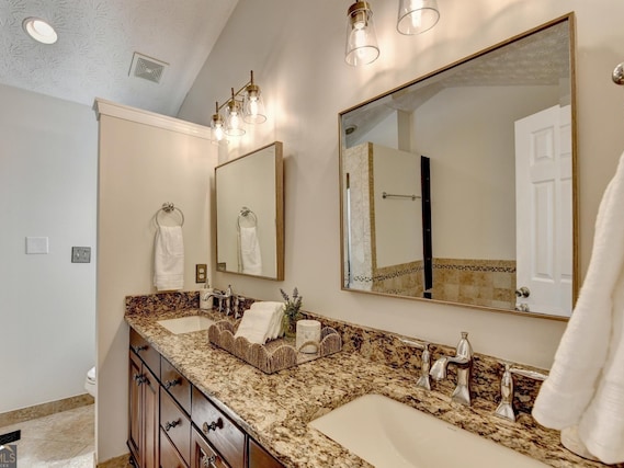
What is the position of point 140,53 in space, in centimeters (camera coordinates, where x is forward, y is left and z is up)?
(207, 112, 119)

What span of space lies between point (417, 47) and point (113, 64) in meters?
2.05

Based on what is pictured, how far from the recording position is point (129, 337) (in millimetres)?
1789

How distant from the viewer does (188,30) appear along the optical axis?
2024 mm

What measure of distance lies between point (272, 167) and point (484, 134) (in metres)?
0.94

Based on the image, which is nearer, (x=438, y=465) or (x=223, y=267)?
(x=438, y=465)

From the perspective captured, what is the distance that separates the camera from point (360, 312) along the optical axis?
47.0 inches

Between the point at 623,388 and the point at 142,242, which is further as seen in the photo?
the point at 142,242

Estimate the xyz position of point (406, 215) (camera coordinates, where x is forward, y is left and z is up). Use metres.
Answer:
(1.07, -0.31, 0.06)

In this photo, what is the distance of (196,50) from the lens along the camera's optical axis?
7.18 feet

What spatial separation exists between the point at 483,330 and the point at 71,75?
2810 mm

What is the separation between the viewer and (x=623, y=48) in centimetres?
70

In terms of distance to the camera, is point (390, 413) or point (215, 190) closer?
point (390, 413)

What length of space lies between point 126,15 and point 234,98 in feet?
2.79

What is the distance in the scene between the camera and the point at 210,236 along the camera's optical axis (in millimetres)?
2149

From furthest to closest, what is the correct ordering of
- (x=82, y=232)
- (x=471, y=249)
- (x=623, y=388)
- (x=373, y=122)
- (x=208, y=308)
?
(x=82, y=232) > (x=208, y=308) > (x=373, y=122) > (x=471, y=249) > (x=623, y=388)

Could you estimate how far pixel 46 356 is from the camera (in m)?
2.30

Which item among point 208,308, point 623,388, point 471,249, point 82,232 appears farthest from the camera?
point 82,232

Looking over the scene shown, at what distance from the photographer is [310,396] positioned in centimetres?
84

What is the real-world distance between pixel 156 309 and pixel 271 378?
1236mm

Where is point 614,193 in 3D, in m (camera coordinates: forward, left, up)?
(0.52, -0.47, 0.06)

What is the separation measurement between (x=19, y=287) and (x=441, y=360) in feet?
9.06

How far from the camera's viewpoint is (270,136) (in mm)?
1663
